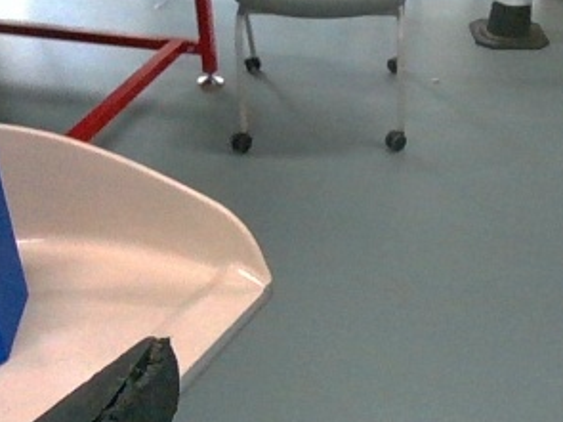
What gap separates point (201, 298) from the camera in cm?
31.2

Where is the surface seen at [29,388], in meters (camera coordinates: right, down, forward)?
(-0.087, 0.063, 0.290)

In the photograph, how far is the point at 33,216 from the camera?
0.348 metres

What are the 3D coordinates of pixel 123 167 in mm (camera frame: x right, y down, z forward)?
(-65, -19, 339)

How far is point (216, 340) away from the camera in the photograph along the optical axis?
0.973ft

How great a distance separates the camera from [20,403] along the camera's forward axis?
0.285 metres

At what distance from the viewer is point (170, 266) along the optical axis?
33.3 cm

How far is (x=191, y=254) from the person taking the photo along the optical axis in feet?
1.100

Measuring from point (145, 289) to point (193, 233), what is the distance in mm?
30

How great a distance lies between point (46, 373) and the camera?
0.295m

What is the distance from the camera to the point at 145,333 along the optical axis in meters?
0.308

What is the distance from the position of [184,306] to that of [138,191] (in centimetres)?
5.6

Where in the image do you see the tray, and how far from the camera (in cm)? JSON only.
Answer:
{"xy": [83, 272], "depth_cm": 33.5}
